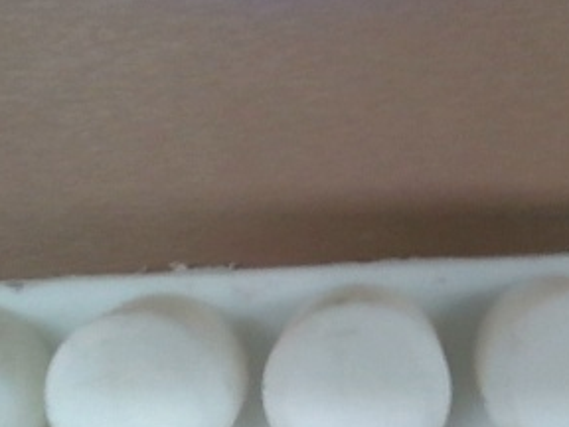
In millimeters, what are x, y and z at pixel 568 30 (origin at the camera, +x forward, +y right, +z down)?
(124, 46, -30)

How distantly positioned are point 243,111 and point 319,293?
0.04m

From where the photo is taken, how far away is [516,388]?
9.3cm

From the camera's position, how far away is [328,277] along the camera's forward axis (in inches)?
4.32

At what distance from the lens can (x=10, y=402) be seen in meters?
0.11

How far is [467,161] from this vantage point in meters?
0.13

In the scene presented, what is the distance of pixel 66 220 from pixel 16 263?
0.47 inches

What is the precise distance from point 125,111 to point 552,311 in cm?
7.8

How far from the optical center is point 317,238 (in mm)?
132

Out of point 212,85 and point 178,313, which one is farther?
point 212,85

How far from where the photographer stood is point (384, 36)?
0.13 meters

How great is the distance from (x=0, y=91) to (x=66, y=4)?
0.02 m

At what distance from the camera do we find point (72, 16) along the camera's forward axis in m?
0.14

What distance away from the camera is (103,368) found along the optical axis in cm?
10.0

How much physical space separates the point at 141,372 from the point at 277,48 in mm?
59

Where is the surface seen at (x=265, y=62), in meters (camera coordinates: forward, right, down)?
(0.131, -0.003, -0.024)

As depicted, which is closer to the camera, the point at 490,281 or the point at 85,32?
the point at 490,281

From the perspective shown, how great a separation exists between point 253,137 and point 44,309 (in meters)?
0.04

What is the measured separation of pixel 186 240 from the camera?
0.13 meters

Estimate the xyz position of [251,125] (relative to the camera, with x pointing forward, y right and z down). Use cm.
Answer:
(13.2, -0.5, -1.4)

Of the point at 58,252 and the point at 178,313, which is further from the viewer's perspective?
the point at 58,252
